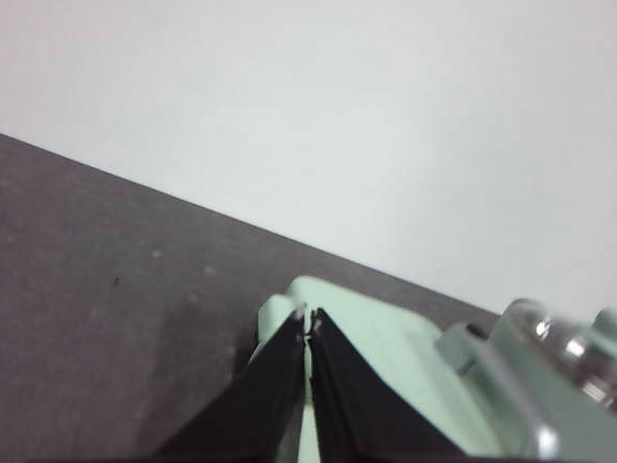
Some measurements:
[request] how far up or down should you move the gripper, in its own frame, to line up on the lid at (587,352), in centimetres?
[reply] down 18.9
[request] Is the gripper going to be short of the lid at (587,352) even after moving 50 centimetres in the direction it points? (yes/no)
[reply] No
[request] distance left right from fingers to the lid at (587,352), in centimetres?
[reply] right 23.9
